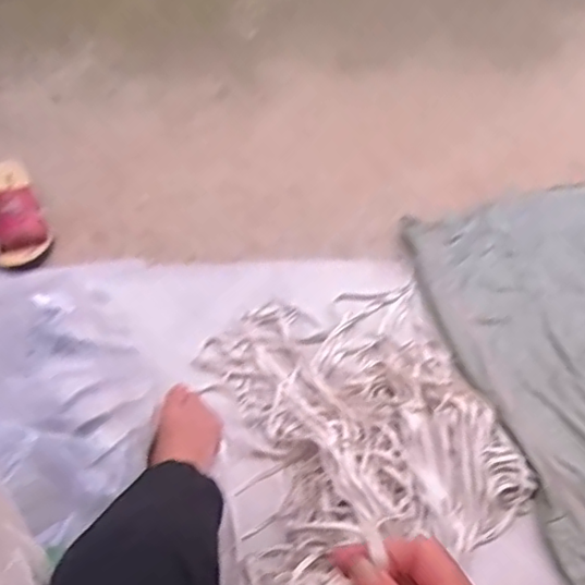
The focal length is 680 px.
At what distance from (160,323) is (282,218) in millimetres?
317

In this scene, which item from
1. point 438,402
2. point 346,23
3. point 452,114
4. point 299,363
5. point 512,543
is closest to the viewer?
point 512,543

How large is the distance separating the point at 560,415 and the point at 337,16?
1.045 meters

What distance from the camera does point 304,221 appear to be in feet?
3.972

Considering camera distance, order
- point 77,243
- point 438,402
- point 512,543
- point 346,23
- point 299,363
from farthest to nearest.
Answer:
point 346,23 > point 77,243 > point 299,363 > point 438,402 > point 512,543

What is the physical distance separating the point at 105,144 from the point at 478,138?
0.686 meters

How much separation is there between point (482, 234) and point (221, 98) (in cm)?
57.7

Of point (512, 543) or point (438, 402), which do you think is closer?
point (512, 543)

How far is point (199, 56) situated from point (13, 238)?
57.8cm

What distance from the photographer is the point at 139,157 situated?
130.5 centimetres

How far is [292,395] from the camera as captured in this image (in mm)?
977

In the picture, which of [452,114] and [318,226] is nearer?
[318,226]

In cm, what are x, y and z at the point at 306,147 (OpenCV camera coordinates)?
(3.0, -26.2, 131.0)

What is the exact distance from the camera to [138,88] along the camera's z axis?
1.430 meters

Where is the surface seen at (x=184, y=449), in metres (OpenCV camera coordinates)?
(-0.146, 0.215, 0.917)

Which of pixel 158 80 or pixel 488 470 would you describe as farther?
pixel 158 80

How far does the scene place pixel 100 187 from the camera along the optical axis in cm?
123.8

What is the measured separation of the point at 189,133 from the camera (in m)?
1.334

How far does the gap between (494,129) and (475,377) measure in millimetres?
545

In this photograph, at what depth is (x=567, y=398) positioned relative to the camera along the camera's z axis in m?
0.974

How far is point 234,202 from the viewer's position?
1248 mm

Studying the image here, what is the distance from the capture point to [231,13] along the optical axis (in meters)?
1.567

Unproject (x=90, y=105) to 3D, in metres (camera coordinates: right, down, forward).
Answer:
(-0.379, -0.348, 1.406)
